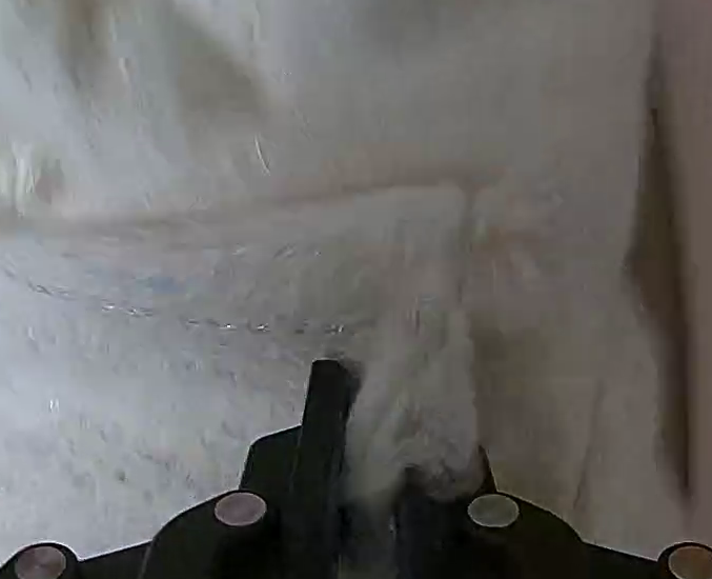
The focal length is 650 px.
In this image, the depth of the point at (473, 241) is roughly 4.3 inches.
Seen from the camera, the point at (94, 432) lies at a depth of 5.1 inches.
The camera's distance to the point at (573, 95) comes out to 4.2 inches.
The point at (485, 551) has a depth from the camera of 2.8 inches.
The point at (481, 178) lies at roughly 4.4 inches from the camera.
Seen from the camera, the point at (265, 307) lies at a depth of 4.7 inches.
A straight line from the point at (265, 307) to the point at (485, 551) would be 2.5 inches long.
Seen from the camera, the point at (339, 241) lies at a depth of 4.5 inches.
